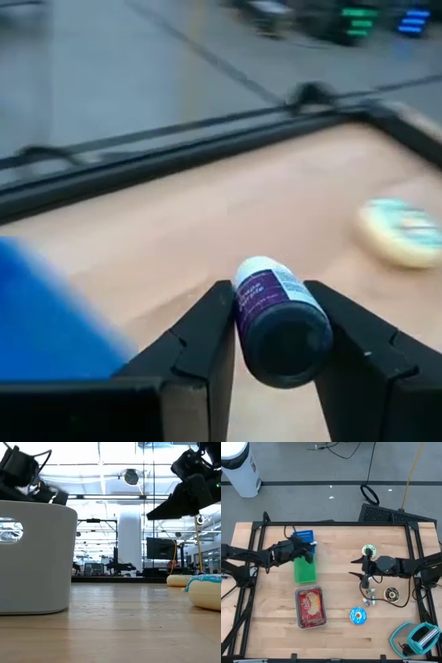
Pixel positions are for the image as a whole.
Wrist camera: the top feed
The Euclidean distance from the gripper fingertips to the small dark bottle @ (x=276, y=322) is 3.2 centimeters.
